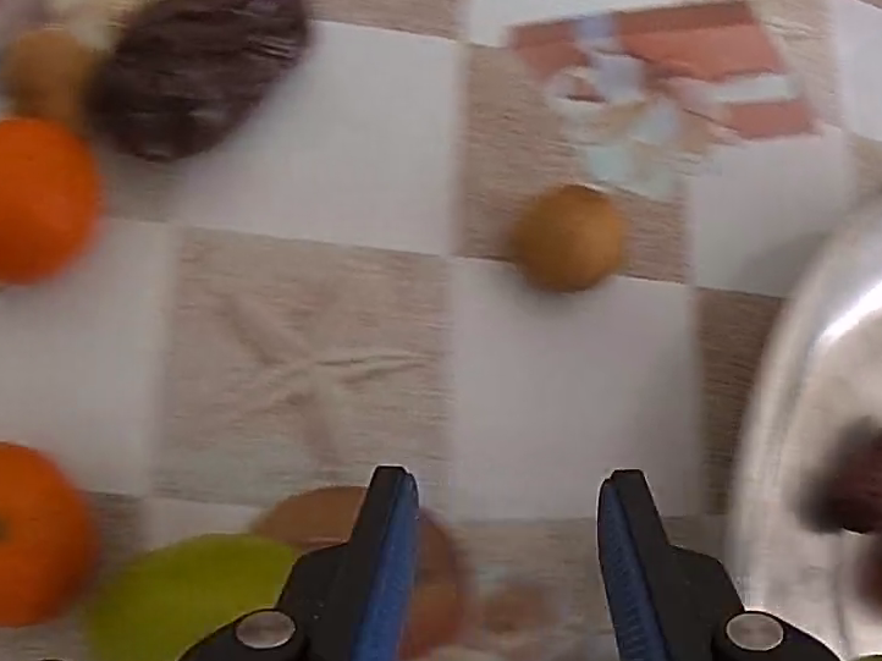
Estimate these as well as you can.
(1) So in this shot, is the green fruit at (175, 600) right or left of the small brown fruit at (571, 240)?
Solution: left
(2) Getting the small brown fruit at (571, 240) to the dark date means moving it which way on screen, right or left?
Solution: left
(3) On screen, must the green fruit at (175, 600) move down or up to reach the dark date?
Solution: up
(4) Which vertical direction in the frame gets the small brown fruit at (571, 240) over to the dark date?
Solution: up
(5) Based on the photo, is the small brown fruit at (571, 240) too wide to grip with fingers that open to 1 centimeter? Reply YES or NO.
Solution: YES
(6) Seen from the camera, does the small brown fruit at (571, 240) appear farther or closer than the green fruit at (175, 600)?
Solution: farther
